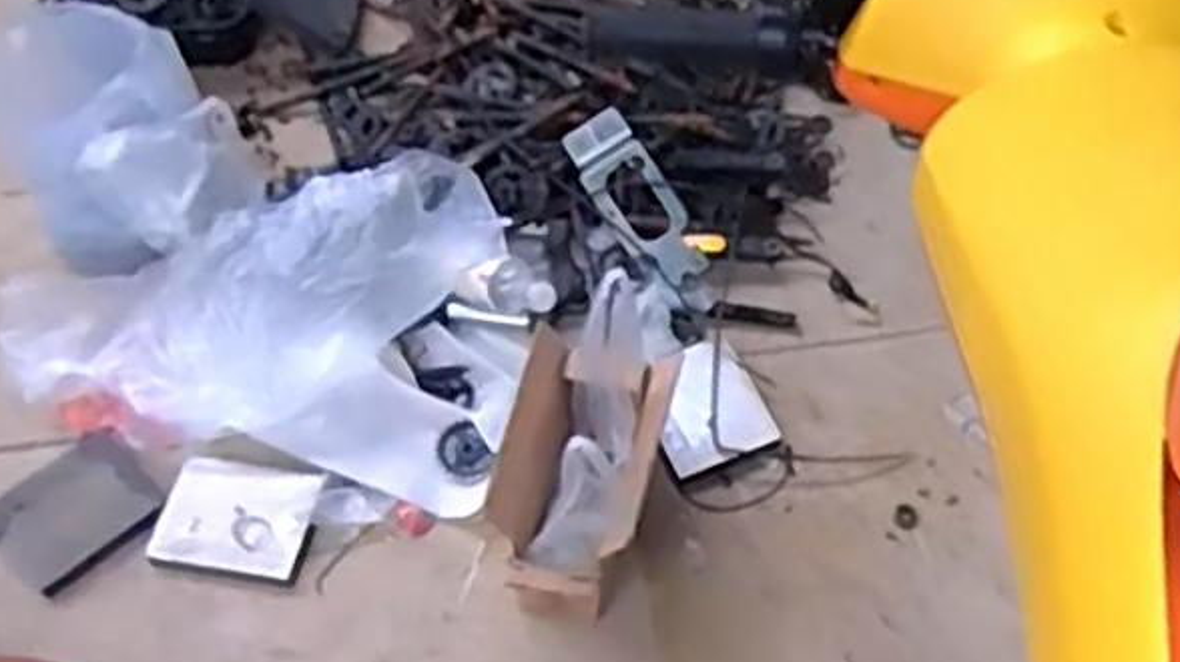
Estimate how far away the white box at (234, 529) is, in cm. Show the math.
Edges: (159, 514), (309, 539)
Real size ≈ 19.1 cm
Size in pixels = √((309 - 159)² + (539 - 514)²) = 152 px
Focal length ≈ 1220 px
Depth = focal length × real size / size in pixels = 1220 × 19.1 / 152 = 153.3 cm
